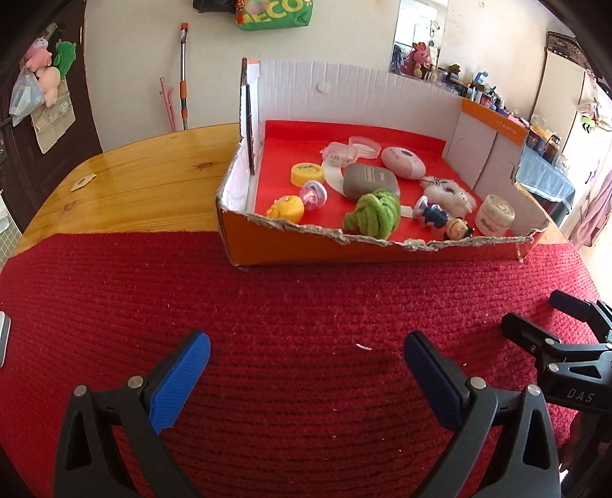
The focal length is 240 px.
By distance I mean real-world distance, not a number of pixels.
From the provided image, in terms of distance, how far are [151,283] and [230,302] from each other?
0.06 meters

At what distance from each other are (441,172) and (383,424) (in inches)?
11.19

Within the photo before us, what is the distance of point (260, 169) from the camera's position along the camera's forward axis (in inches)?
8.51

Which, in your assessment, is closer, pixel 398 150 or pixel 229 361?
pixel 229 361

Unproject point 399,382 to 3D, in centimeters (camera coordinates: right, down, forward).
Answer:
(4.8, 6.1, 10.1)

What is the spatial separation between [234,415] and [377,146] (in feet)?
0.95

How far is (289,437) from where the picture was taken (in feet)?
0.27

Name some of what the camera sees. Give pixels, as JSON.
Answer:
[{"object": "cardboard box", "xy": [383, 249]}]

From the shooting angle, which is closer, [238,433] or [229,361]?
[238,433]

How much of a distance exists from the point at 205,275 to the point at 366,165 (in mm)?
163

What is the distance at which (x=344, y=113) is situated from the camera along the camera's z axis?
25.2 cm

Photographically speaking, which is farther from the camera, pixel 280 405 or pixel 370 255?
pixel 370 255

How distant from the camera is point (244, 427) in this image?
8.4 centimetres

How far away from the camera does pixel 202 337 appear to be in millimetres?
97

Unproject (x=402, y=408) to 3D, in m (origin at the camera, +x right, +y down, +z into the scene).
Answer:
(0.048, 0.072, 0.092)

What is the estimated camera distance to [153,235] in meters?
0.15

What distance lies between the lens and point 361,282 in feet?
0.45

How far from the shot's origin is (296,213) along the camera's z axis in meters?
0.14
